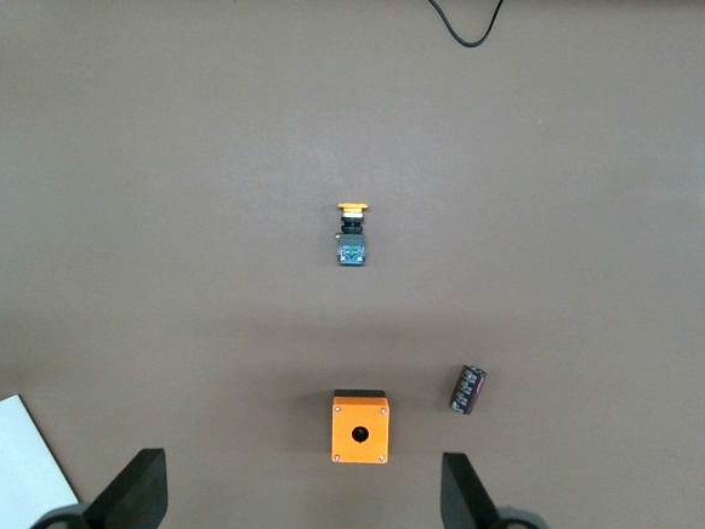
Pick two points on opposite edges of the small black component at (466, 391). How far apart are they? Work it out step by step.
Actual span ≈ 6.5 cm
Edges: (458, 412), (476, 368)
Span in the image = √((476 - 458)² + (412 - 368)²) = 48 px
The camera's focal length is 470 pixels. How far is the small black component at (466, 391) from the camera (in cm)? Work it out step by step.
Depth = focal length × actual span / span in the image = 470 × 6.5 / 48 = 63.6 cm
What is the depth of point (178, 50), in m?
0.609
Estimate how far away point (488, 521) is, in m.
0.114
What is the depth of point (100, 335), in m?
0.660
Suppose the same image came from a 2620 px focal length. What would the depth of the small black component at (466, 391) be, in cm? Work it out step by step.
Depth = focal length × actual span / span in the image = 2620 × 6.5 / 48 = 354.8 cm
